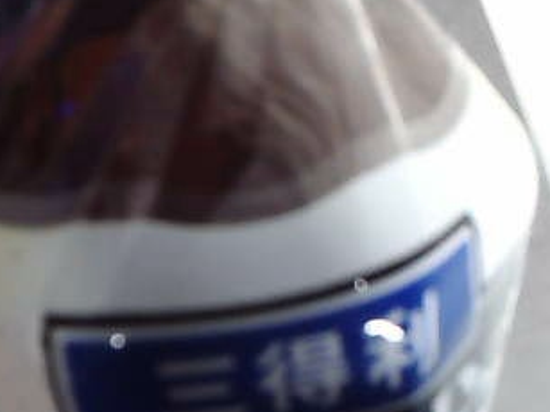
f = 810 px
What is the distance between point column 253, row 343 and point column 172, row 43, measured point to point in centimeters? No need to be exact.
12
Any idea how far point column 169, row 171 is from point column 305, row 360 in centimeters? No need to be exact.
4
Which is closer: point column 169, row 171, point column 305, row 360?
point column 305, row 360
Quick one: depth of point column 432, row 310 in centimeters? No need to be exact.
25
Find the depth of point column 172, row 43. I need it in centimeters. No need to be exact.
17
Would point column 249, row 88 be more than 7 centimeters from the camera in this shot? Reply YES or NO.
YES
Which is the closer of the two, point column 253, row 343 or point column 203, row 11?
point column 253, row 343
Distance, point column 432, row 310 to point column 203, row 11 in centimeters? No need to be exact.
12
